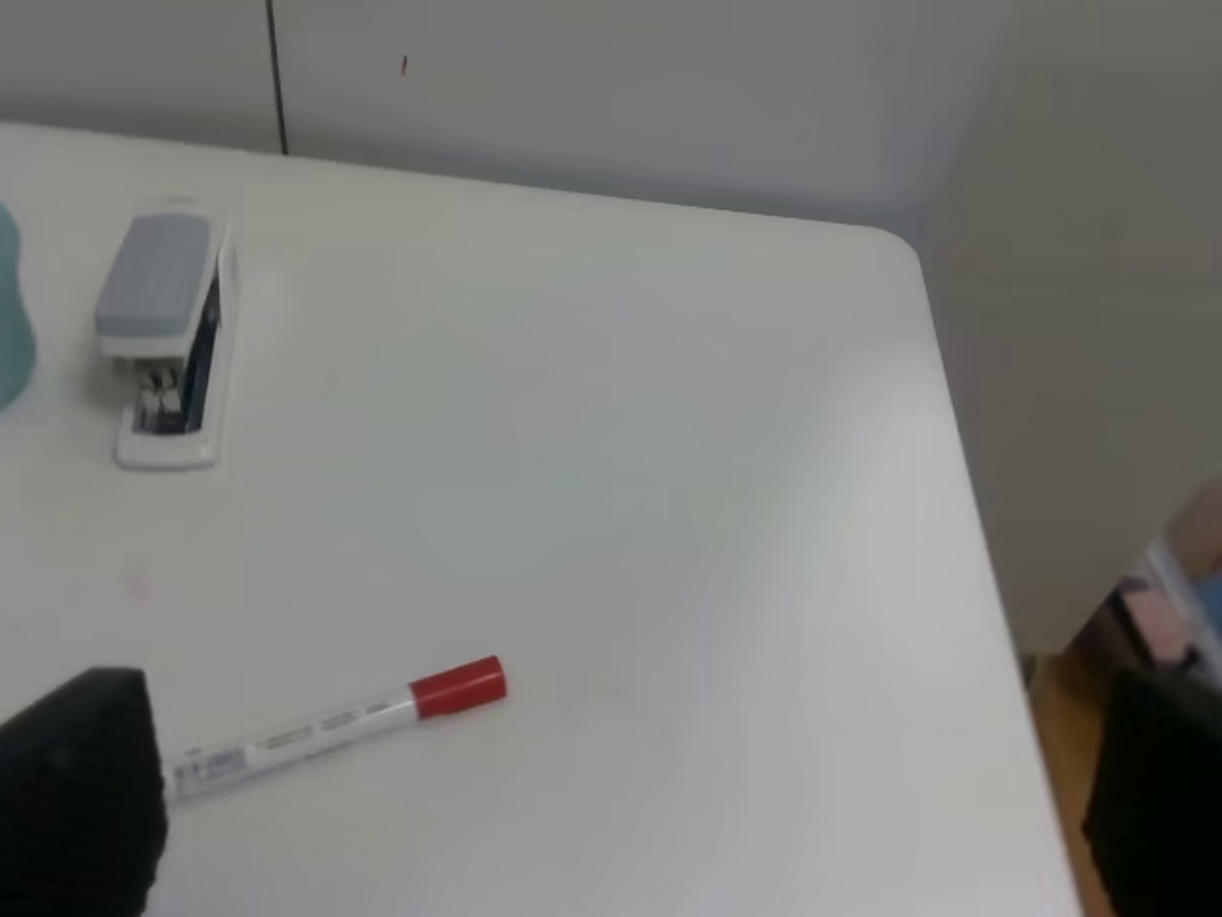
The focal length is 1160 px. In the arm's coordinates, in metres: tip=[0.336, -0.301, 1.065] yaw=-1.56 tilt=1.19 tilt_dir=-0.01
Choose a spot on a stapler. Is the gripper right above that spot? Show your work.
Stapler: pixel (168, 335)
Where the gripper would land: below the image
Gap right in the image ≈ -0.173 m
Gap up in the image ≈ 0.340 m
Image right, in the arm's axes = (cos(yaw), sin(yaw)) = (cos(-1.56), sin(-1.56)) = (0.011, -1.000)
Image up, in the arm's axes = (-sin(yaw), cos(yaw)) = (1.000, 0.011)
Move = gap right × image right + gap up × image up = -0.173 × (0.011, -1.000) + 0.340 × (1.000, 0.011) = (0.338, 0.177) m
Target = tip + move = (0.336, -0.301) + (0.338, 0.177) = (0.674, -0.124) m
Length of the move = √(0.338² + 0.177²) = 0.382 m
Lined up (within 0.02 m)? 0.382 ≥ 0.02, so no
